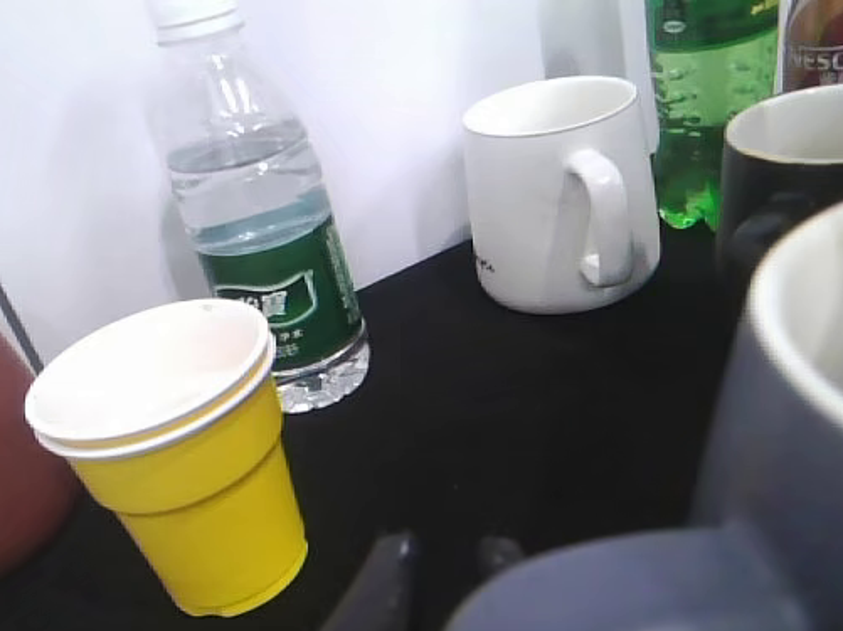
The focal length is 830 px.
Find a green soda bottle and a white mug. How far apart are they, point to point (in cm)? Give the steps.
Green soda bottle: at (709, 86), depth ≈ 40.2 cm
White mug: at (557, 196), depth ≈ 36.0 cm
Gap in the image plane ≈ 10.0 cm
Depth gap = 40.2 - 36.0 = 4.2 cm
Distance = √(gap in the image plane² + depth gap²) = √(10.0² + 4.2²) = 10.8 cm
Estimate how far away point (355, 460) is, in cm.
31.8
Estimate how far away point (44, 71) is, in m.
0.335
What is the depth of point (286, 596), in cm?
26.3
